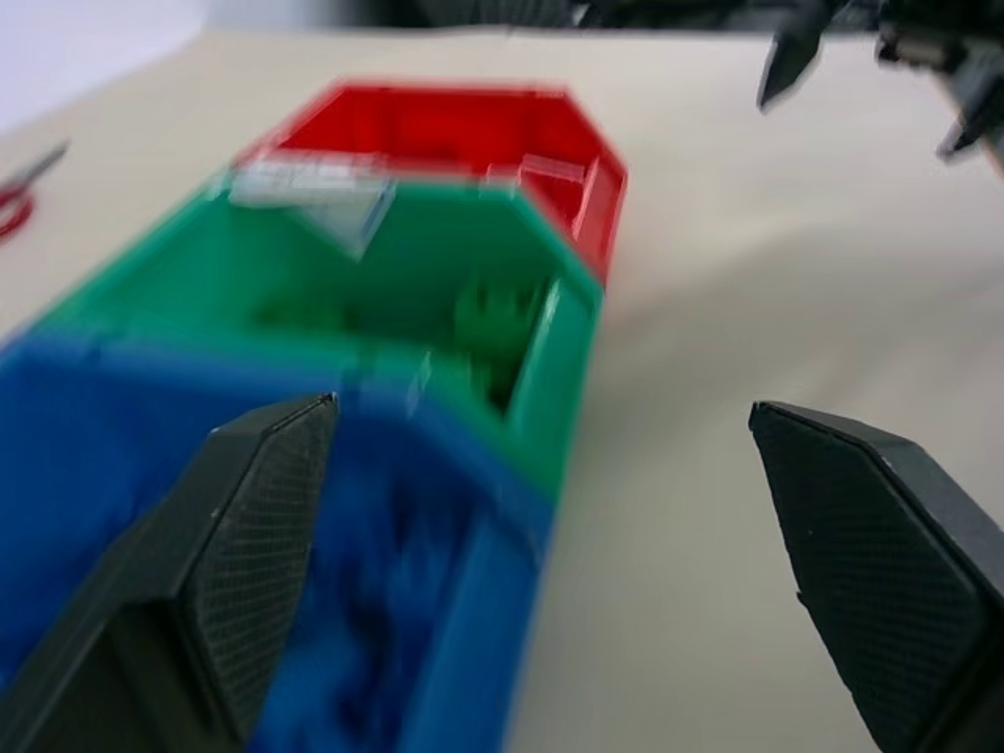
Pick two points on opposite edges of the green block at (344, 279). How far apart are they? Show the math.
Real size ≈ 17.7 cm
Edge pixels: (167, 220), (585, 360)
Apparent size = √((585 - 167)² + (360 - 220)²) = 441 px
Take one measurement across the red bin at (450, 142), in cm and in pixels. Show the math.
Real size ≈ 18.6 cm
Edge pixels: (318, 98), (622, 200)
Apparent size = √((622 - 318)² + (200 - 98)²) = 321 px
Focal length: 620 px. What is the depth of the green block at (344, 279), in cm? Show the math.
Distance from the camera = focal length · real size / apparent size = 620 · 17.7 / 441 = 24.9 cm
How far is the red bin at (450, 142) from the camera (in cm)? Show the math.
Distance from the camera = focal length · real size / apparent size = 620 · 18.6 / 321 = 35.9 cm
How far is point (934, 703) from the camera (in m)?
0.061
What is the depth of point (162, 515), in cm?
6.3
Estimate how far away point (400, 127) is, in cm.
37.7
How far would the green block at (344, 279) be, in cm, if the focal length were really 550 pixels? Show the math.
Distance from the camera = focal length · real size / apparent size = 550 · 17.7 / 441 = 22.1 cm
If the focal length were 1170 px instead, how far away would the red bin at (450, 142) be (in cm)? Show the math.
Distance from the camera = focal length · real size / apparent size = 1170 · 18.6 / 321 = 67.8 cm
